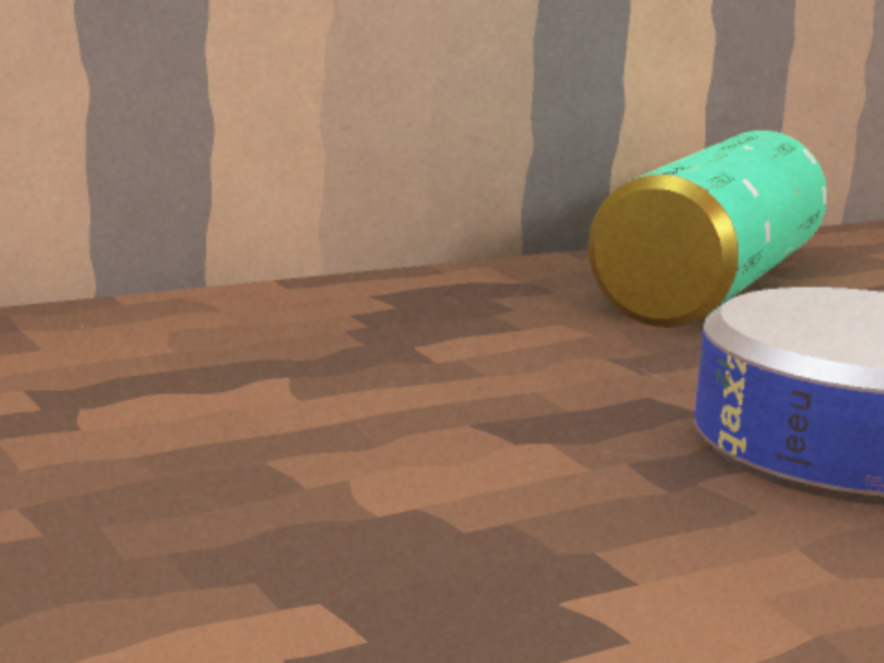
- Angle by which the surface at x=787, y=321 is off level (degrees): 0
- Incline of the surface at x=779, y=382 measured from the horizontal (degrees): 89
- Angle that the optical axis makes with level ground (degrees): 17
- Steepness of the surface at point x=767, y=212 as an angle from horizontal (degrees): 67
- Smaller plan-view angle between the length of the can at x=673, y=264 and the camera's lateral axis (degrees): 63
